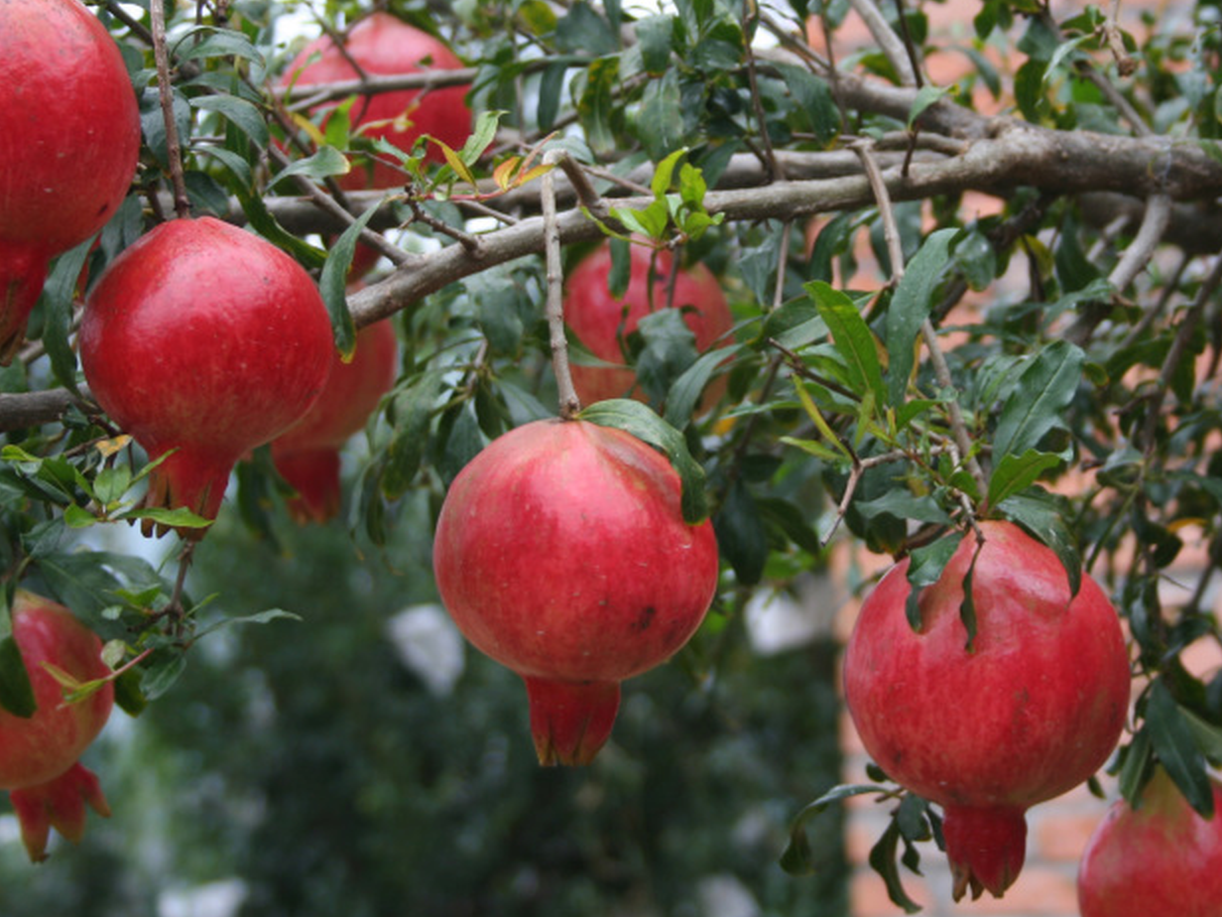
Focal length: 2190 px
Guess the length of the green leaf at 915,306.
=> 54 mm
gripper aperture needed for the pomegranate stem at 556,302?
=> 4 mm
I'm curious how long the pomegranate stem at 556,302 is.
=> 72 mm
